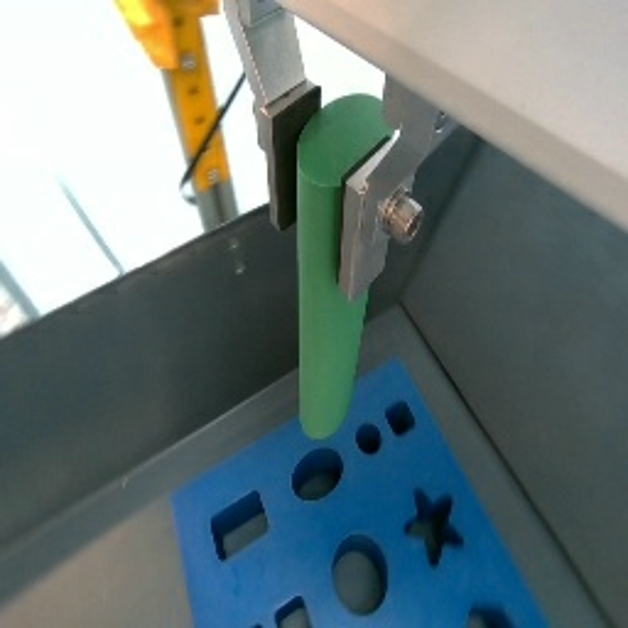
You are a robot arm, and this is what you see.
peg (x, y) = (x=327, y=320)
